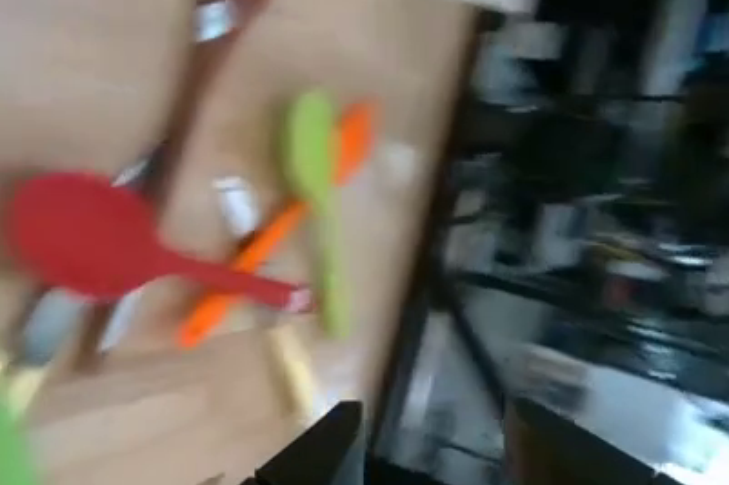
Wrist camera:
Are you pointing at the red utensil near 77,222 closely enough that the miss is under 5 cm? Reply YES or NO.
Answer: NO
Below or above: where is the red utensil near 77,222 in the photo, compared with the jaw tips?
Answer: above
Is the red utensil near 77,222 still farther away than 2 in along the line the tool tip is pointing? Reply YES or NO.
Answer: YES
